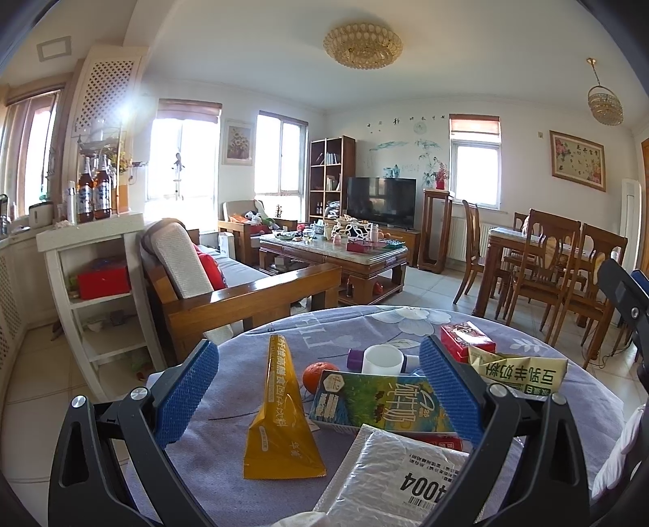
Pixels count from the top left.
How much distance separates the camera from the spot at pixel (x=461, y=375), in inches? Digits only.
2.8
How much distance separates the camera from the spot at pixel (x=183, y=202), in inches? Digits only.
113.6
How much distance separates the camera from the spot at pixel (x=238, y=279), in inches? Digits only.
60.1
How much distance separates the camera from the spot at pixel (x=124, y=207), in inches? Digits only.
44.8
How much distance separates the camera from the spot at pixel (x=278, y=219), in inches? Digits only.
134.5
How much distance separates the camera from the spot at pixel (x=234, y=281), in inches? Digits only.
58.4
